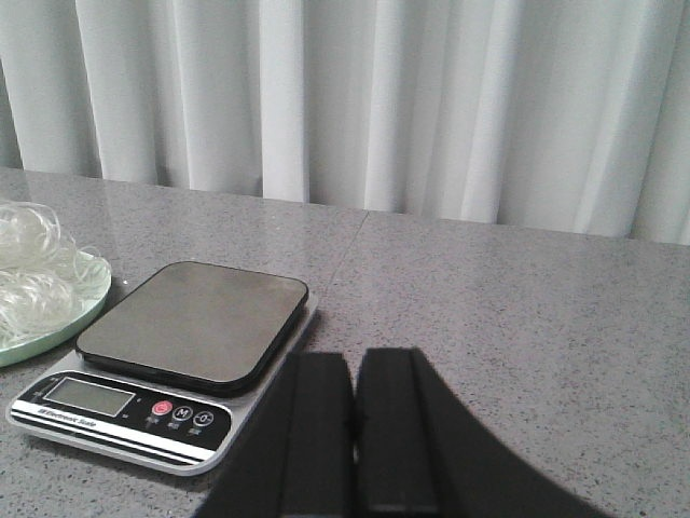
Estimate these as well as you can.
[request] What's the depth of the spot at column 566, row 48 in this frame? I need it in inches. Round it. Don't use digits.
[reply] twenty-four inches
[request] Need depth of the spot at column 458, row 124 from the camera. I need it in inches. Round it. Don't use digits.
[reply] twenty-seven inches
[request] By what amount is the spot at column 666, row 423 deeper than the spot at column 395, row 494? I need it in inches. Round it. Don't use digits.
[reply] twelve inches
